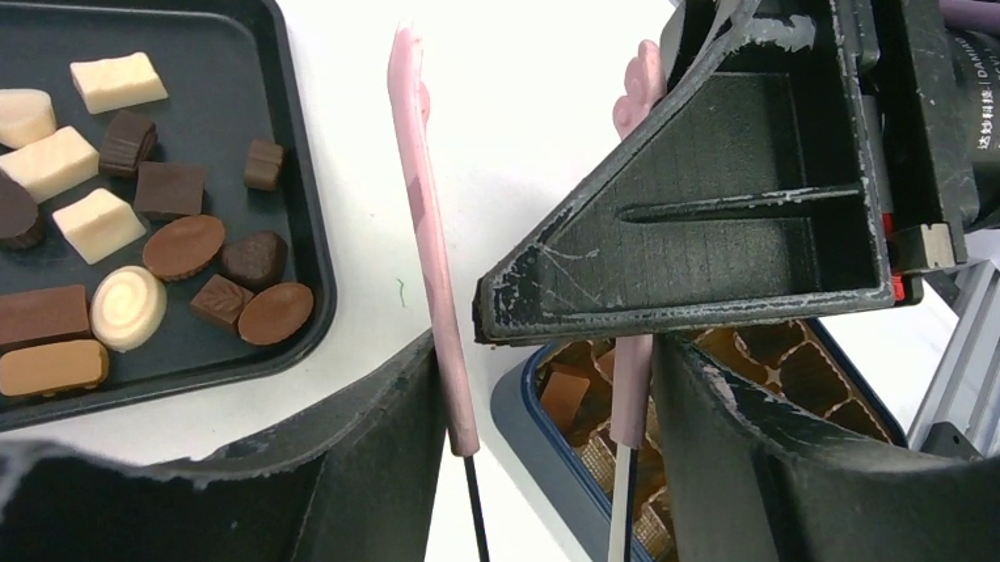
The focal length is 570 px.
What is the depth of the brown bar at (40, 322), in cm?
24.7
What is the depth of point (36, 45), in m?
0.288
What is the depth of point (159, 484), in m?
0.042
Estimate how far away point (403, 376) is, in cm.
10.6
